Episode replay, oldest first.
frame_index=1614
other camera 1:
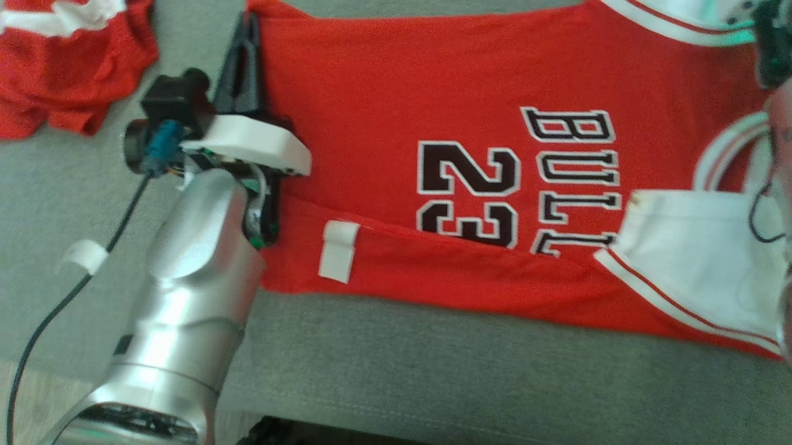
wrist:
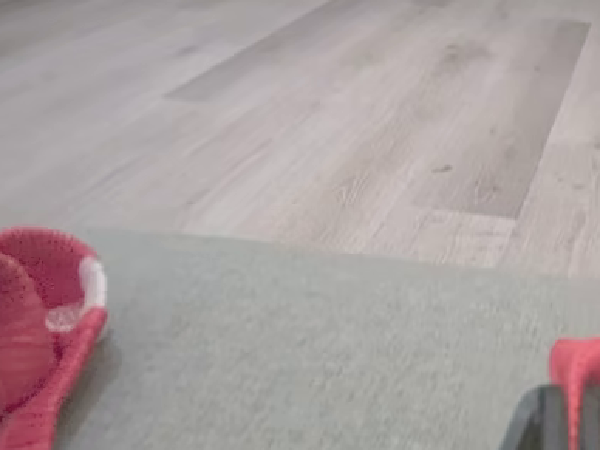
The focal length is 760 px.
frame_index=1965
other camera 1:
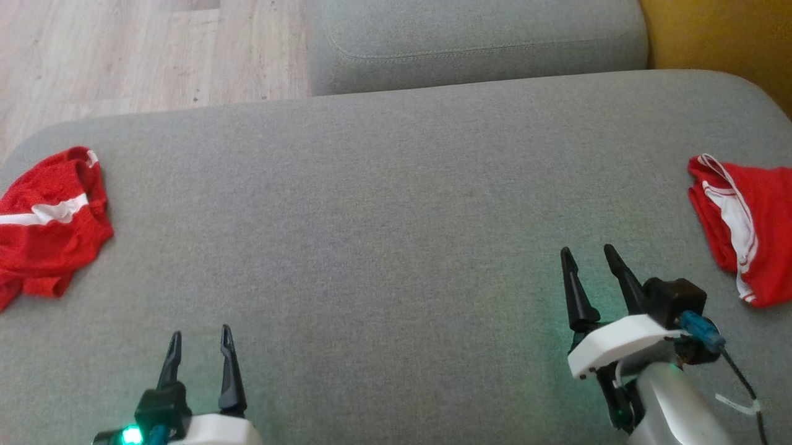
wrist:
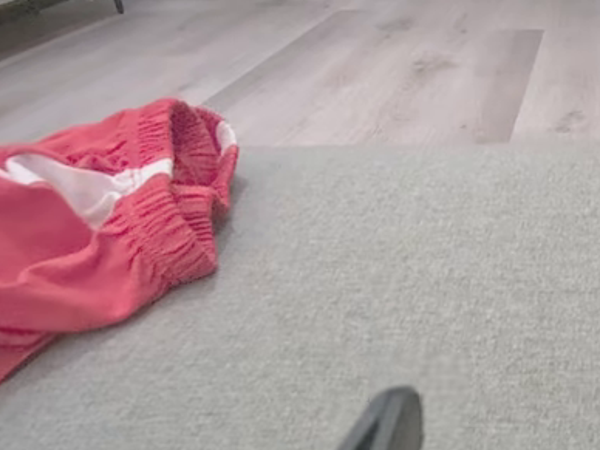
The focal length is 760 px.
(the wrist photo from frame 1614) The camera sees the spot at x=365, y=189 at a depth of 1.22 m.
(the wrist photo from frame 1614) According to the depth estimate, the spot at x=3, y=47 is 1.95 m from the camera.
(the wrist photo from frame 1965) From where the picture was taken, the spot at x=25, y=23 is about 3.01 m away.
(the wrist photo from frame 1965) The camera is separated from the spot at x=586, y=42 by 2.07 m.
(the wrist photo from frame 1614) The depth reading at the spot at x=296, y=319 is 0.27 m.
